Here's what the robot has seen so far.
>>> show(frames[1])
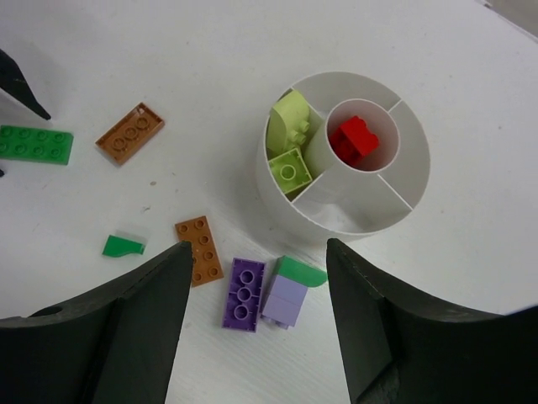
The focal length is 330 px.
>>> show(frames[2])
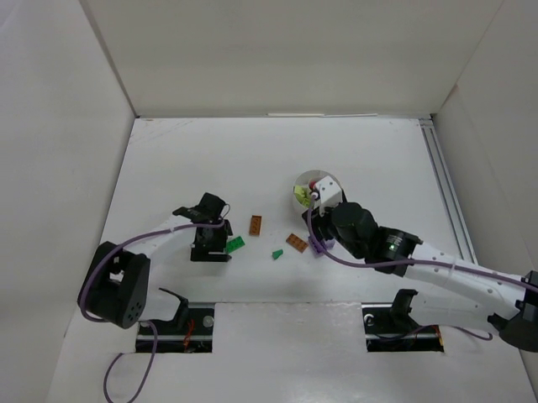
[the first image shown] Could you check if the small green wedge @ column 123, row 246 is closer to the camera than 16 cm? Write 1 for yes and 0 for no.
0
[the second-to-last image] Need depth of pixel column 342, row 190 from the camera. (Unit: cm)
28.8 cm
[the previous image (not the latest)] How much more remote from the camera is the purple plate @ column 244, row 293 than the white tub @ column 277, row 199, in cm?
4.3 cm
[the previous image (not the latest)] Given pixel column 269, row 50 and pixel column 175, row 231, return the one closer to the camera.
pixel column 175, row 231
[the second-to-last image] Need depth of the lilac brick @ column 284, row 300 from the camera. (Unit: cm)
30.0 cm
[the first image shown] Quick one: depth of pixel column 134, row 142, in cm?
33.9 cm
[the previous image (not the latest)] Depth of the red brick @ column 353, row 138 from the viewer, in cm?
26.4 cm
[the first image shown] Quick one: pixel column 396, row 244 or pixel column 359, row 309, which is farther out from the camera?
pixel column 396, row 244
